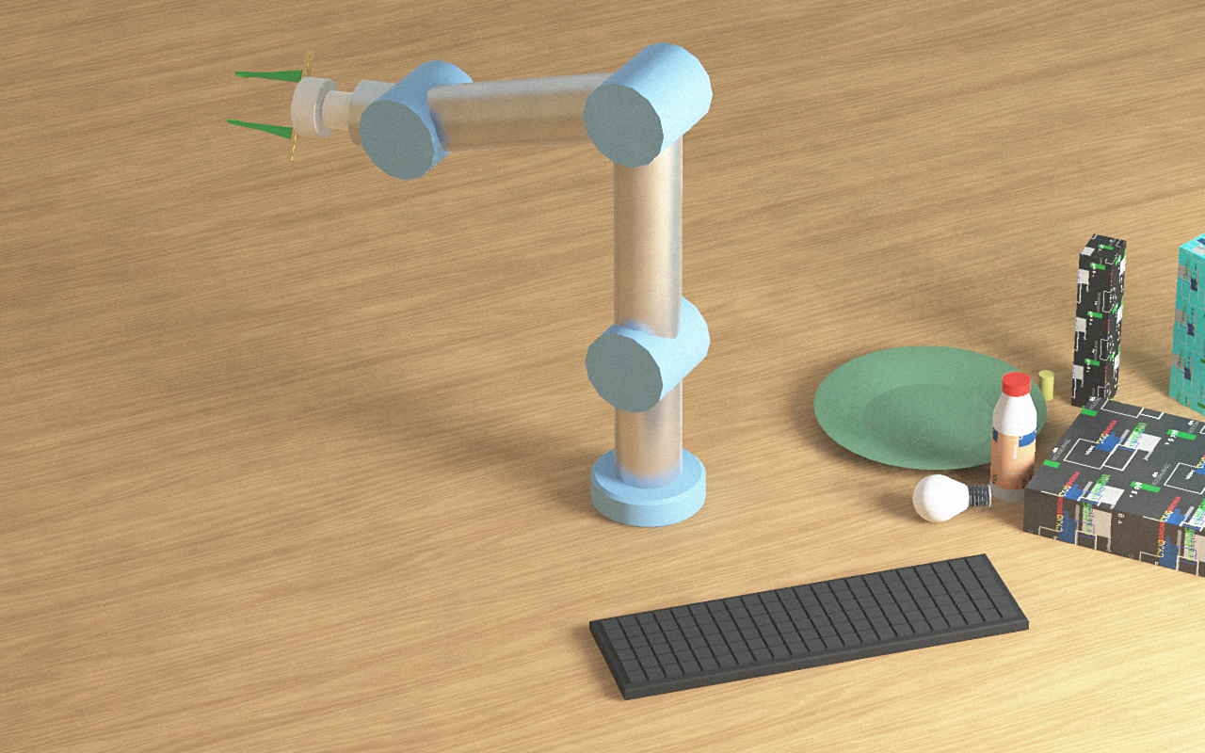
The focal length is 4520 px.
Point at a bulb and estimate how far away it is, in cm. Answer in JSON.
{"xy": [947, 497], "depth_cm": 480.0}
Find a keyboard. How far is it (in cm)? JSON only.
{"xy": [806, 626], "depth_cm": 463.8}
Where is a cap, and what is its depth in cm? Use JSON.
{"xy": [1046, 384], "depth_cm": 502.5}
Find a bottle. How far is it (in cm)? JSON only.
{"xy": [1013, 439], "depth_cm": 482.2}
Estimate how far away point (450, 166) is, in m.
5.503
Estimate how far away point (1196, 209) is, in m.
5.399
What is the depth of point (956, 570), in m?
4.726
